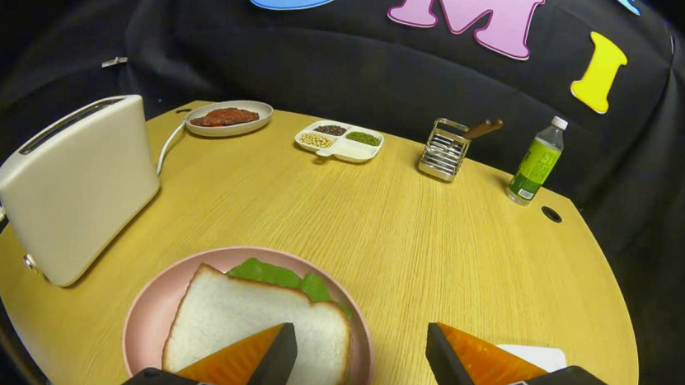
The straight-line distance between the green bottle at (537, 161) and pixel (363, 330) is 17.8 in.
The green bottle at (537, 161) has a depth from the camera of 15.9 in.
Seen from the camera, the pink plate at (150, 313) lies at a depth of 6.0 in.
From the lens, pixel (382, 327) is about 8.2 in away.
